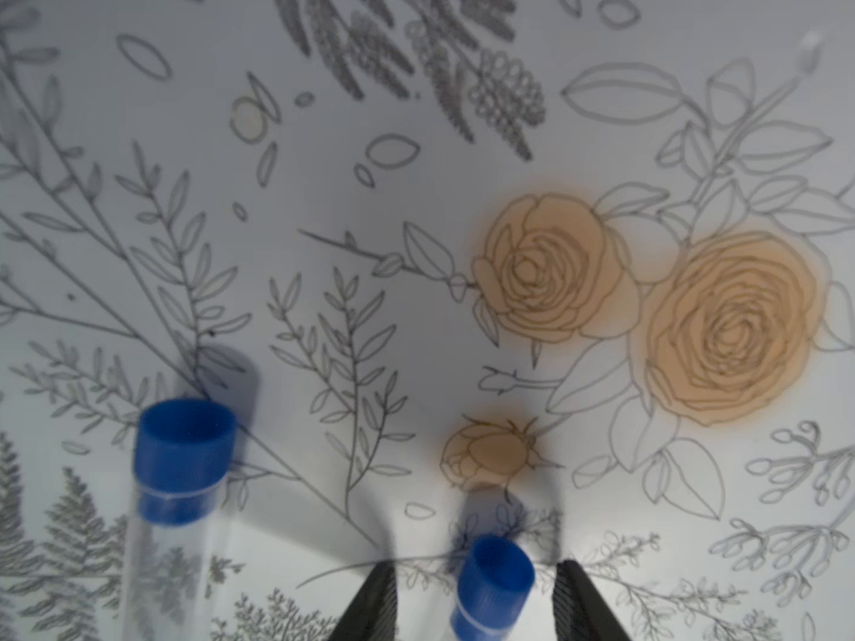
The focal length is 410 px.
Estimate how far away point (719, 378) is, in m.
0.087
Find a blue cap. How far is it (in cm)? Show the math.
Pixel: (498, 575)
Edge pixels: (458, 581), (521, 607)
Apparent span = √((521 - 458)² + (607 - 581)²) = 68 px
True span ≈ 1.4 cm
Depth = focal length · true span / apparent span = 410 · 1.4 / 68 = 8.4 cm
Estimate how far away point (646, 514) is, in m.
0.097
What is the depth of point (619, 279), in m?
0.079
